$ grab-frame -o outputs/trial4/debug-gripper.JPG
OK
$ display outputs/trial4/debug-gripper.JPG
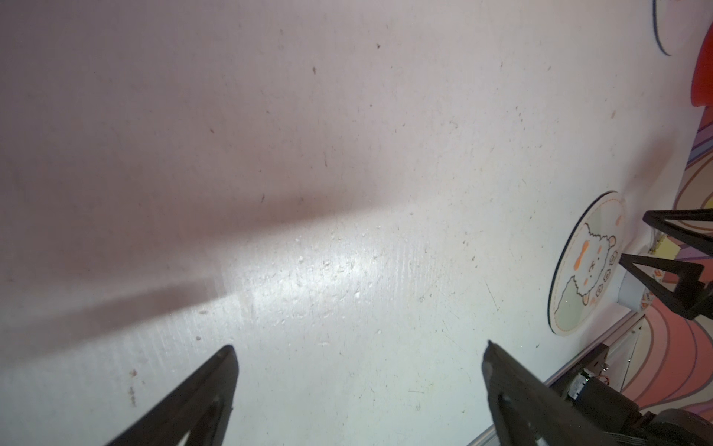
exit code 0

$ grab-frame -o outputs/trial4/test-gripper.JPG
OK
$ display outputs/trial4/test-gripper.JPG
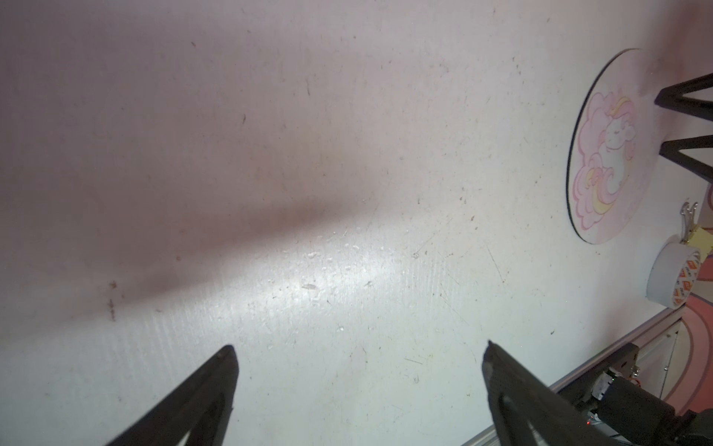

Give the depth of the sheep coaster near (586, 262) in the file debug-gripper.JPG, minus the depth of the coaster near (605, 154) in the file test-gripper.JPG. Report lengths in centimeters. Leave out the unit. 5.6
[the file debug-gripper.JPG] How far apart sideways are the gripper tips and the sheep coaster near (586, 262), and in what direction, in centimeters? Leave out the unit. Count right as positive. 28.2
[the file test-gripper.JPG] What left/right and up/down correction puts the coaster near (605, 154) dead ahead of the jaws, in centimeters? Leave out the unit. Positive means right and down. 25.0, -3.0
